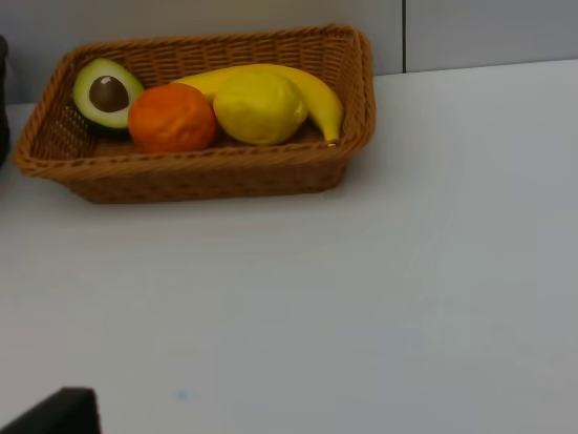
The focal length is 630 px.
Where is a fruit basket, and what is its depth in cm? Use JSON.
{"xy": [59, 147], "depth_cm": 56.3}
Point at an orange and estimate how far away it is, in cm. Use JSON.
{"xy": [171, 118], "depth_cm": 53.8}
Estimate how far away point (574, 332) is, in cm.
43.6
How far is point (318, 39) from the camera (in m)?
0.61
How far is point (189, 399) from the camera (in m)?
0.43
